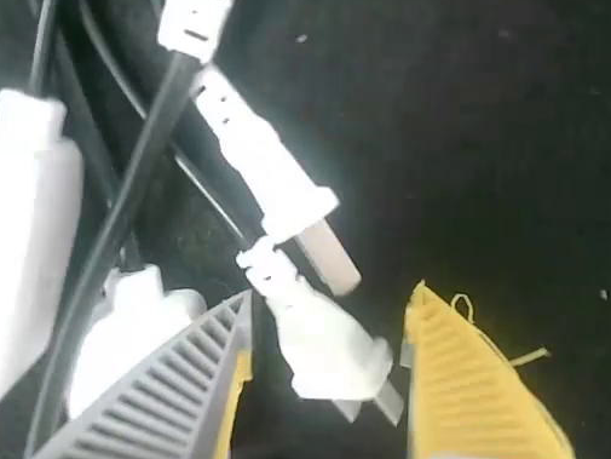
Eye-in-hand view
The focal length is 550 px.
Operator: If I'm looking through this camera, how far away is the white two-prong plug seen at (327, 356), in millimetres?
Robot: 108 millimetres.
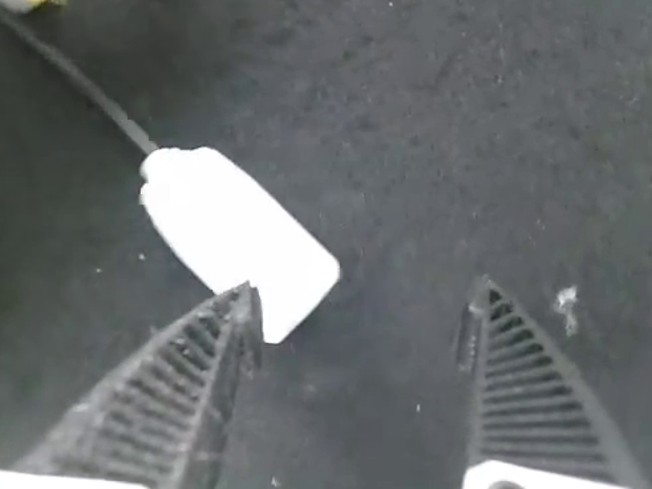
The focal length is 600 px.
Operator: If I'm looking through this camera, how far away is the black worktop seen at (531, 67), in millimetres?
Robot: 205 millimetres.
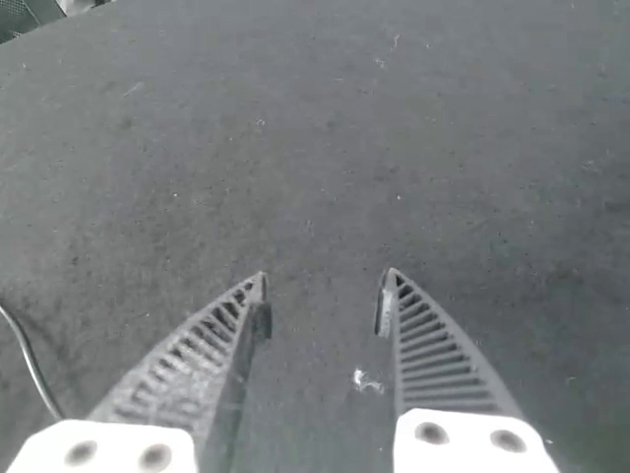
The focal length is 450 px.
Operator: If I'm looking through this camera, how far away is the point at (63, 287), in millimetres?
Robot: 243 millimetres.
